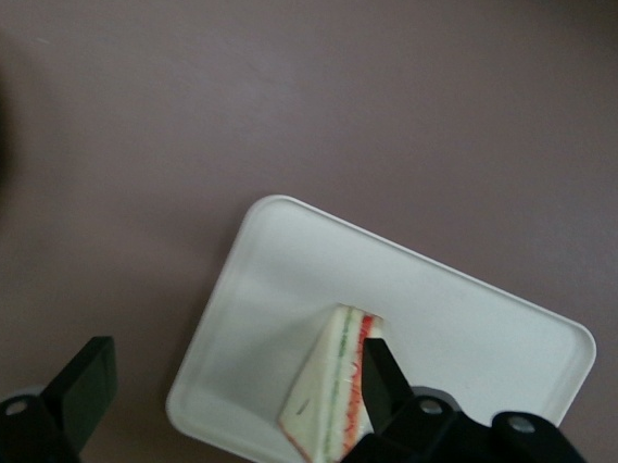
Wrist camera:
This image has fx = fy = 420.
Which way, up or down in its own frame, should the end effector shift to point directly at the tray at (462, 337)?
It's down.
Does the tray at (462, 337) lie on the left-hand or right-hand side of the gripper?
Right for the tray at (462, 337).
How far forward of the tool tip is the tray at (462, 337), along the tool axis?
Still 24.4 cm.
